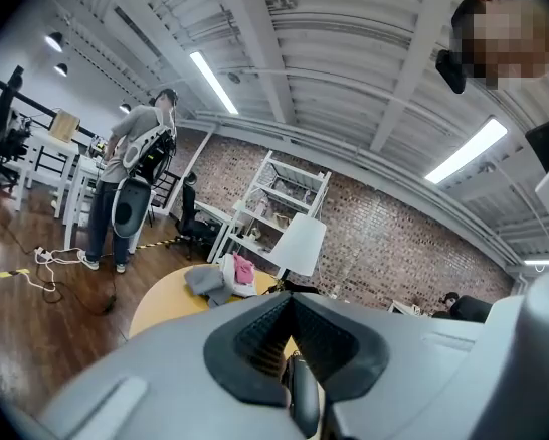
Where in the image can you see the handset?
(305,396)

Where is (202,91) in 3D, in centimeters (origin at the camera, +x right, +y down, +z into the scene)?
(-156.9, -269.8, 246.4)

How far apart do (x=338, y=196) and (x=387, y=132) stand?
1279 millimetres

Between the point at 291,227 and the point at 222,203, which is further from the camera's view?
the point at 222,203

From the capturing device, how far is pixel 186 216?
200.8 centimetres

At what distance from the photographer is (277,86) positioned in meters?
1.689

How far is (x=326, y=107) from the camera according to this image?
6.416ft

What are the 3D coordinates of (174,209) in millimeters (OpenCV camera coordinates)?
(-2454, -241, 3375)

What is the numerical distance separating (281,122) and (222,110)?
1.571 metres

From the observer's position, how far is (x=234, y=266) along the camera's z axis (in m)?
0.606

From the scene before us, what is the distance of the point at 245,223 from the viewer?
2825 millimetres

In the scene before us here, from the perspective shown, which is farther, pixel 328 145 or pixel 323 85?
pixel 328 145

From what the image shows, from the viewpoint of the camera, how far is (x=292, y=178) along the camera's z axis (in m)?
2.593

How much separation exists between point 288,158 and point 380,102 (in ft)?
6.079

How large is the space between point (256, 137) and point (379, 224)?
301.7 cm

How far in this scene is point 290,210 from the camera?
2651 millimetres

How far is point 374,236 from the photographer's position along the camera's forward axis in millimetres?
2190

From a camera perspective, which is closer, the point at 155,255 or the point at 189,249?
the point at 155,255
